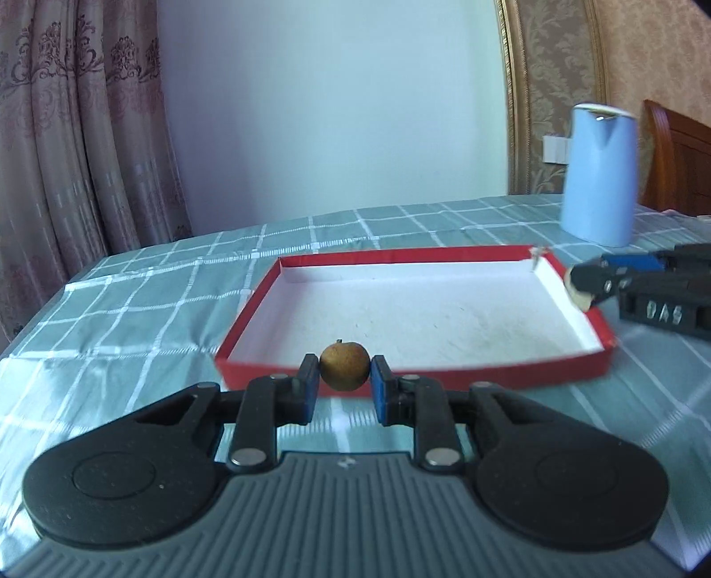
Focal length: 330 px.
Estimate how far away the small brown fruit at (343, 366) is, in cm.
14.8
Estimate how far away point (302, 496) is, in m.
0.050
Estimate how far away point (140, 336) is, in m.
0.322
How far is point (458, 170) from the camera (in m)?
1.060
